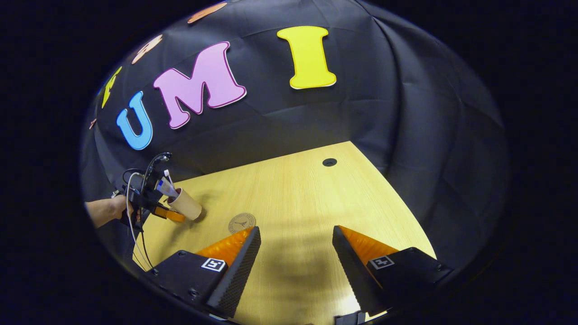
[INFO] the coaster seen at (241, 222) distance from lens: 36.1 cm
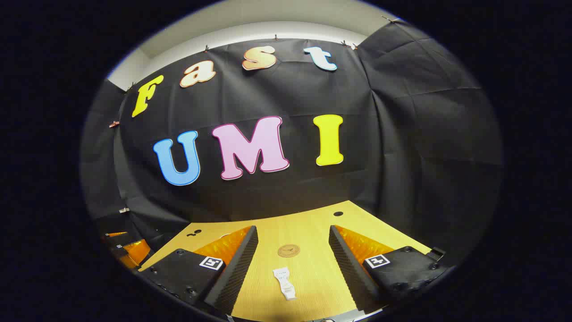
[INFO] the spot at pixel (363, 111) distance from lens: 74.8 cm
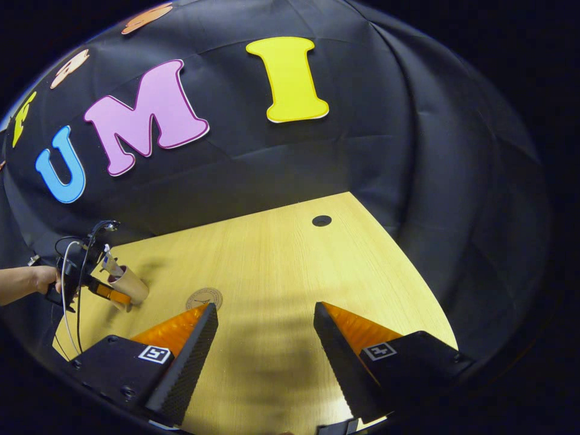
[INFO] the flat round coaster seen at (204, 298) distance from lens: 34.4 cm
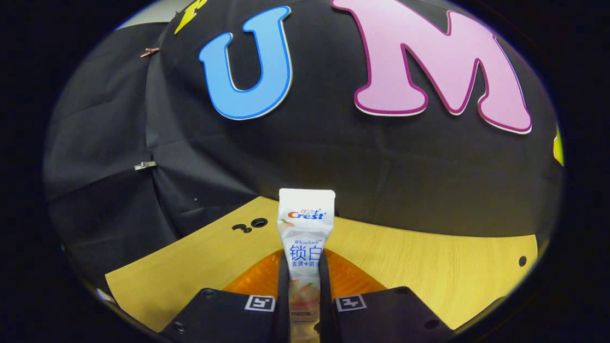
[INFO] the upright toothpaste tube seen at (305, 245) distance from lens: 12.0 cm
